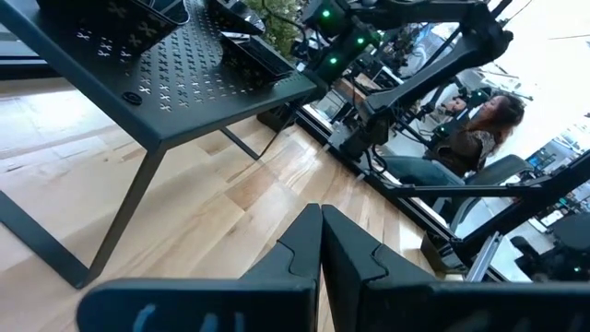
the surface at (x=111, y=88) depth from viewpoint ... 15 centimetres
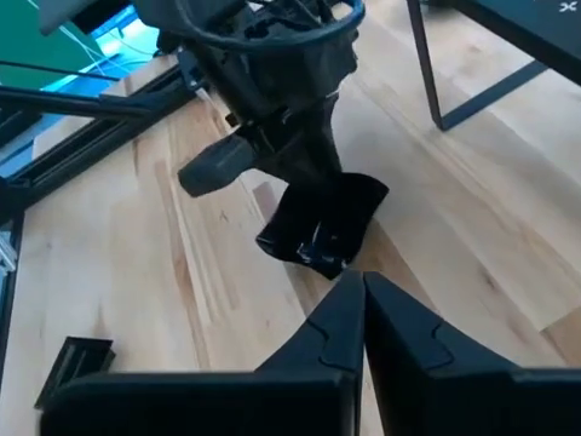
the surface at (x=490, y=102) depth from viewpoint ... 33 centimetres
